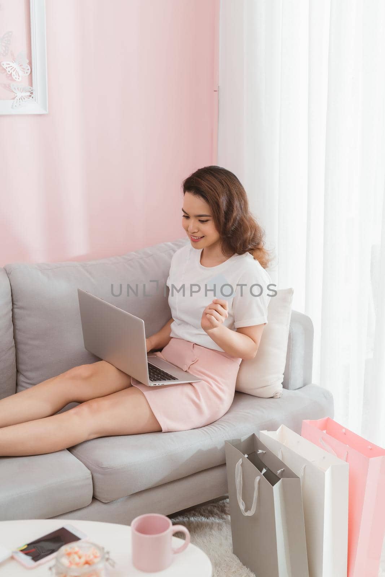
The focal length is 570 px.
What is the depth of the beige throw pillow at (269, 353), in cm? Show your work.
Edges: (279, 289), (265, 398)
Real size across the view ≈ 39.1 cm
Apparent size = √((279 - 265)² + (398 - 289)²) = 110 px
Depth = focal length · real size / apparent size = 570 · 39.1 / 110 = 202.6 cm
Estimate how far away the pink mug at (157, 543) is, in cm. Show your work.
Edges: (131, 541), (190, 541)
Real size across the view ≈ 11.5 cm
Apparent size = 190 - 131 = 59 px
Depth = focal length · real size / apparent size = 570 · 11.5 / 59 = 111.1 cm
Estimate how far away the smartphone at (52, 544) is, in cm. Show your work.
Edges: (18, 562), (78, 530)
Real size across the view ≈ 13.9 cm
Apparent size = √((78 - 18)² + (562 - 530)²) = 68 px
Depth = focal length · real size / apparent size = 570 · 13.9 / 68 = 116.5 cm
